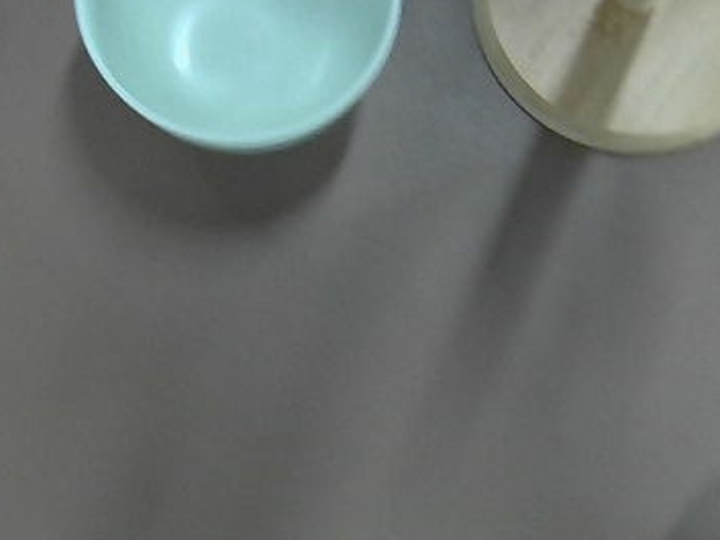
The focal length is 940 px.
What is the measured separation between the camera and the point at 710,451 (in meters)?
0.423

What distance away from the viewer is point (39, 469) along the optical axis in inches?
15.91

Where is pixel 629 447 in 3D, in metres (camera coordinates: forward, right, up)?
(0.422, 0.119, -0.079)

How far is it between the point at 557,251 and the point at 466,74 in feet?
0.309

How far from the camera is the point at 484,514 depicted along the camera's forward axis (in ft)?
1.350

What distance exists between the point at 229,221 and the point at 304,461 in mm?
115

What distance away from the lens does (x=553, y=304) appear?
1.422 feet

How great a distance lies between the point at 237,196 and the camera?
1.430ft

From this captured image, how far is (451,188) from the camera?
0.442 m

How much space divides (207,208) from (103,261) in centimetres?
5.3

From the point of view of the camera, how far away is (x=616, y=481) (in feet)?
1.372

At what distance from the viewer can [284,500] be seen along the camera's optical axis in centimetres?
40.8

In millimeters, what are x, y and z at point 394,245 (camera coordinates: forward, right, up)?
(435, 16, 11)

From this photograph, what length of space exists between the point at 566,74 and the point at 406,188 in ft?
0.293

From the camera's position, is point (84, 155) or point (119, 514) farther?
point (84, 155)

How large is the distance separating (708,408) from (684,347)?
0.096ft

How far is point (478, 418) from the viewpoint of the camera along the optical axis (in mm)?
420

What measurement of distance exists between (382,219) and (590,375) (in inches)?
4.63

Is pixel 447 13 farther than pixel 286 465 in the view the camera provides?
Yes

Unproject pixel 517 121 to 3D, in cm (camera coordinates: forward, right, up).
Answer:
(45.1, 7.3, 6.9)

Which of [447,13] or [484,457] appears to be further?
[447,13]
